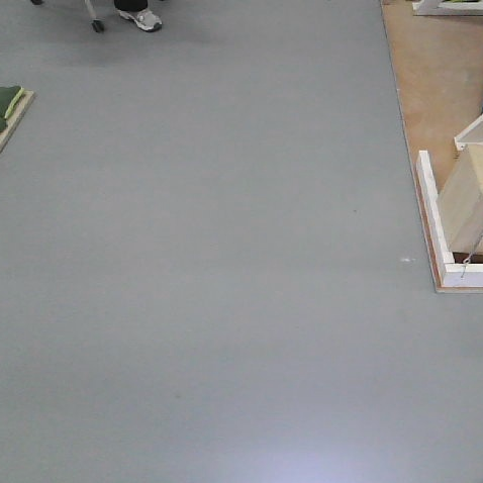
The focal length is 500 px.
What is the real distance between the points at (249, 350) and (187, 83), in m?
1.37
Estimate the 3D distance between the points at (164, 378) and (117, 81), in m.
1.55
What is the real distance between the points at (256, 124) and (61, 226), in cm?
83.2
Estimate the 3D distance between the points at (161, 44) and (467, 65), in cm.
154.2
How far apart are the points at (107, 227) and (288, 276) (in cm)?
68.2
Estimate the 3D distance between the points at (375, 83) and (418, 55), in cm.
29.0
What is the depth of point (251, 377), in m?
1.35
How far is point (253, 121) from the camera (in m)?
2.05
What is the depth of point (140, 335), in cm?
145.2
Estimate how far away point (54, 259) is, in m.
1.63
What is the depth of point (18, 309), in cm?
150.2
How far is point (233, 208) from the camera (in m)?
1.75
